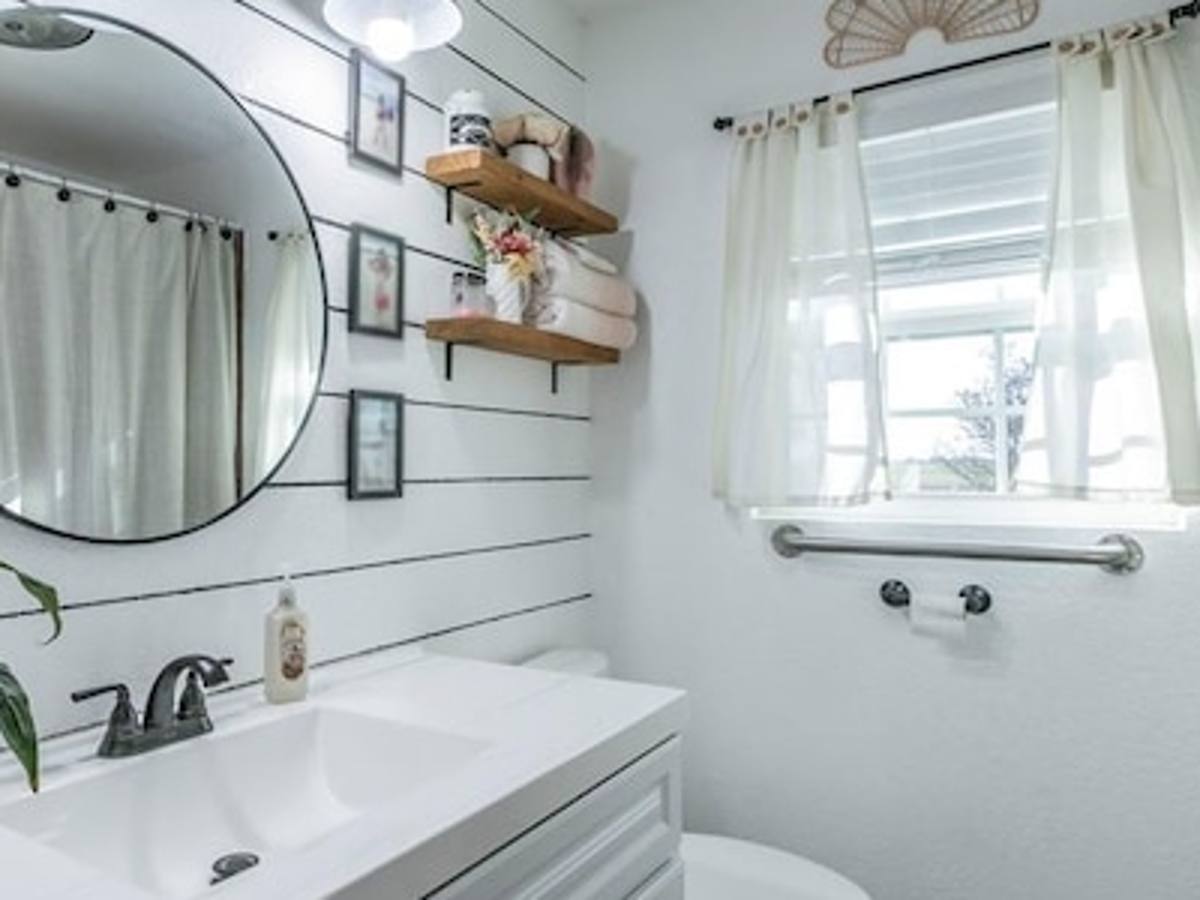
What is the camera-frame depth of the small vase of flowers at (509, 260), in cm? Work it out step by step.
Edge pixels: (492, 210), (521, 323)
Real span across the view ≈ 24.9 cm
Span in the image = sqrt((521 - 492)^2 + (323 - 210)^2) = 117 px
Focal length ≈ 870 px
Depth = focal length * real span / span in the image = 870 * 24.9 / 117 = 185.2 cm
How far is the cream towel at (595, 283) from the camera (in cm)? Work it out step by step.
Edge pixels: (543, 261), (636, 294)
Real span across the view ≈ 23.4 cm
Span in the image = sqrt((636 - 543)^2 + (294 - 261)^2) = 99 px
Depth = focal length * real span / span in the image = 870 * 23.4 / 99 = 205.6 cm
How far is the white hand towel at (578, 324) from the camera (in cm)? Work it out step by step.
Edge pixels: (533, 307), (637, 337)
Real span across the view ≈ 25.4 cm
Span in the image = sqrt((637 - 533)^2 + (337 - 307)^2) = 108 px
Depth = focal length * real span / span in the image = 870 * 25.4 / 108 = 204.6 cm
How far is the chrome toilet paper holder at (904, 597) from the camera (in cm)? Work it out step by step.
Edge pixels: (878, 594), (993, 601)
Real span across the view ≈ 24.3 cm
Span in the image = sqrt((993 - 878)^2 + (601 - 594)^2) = 115 px
Depth = focal length * real span / span in the image = 870 * 24.3 / 115 = 183.8 cm
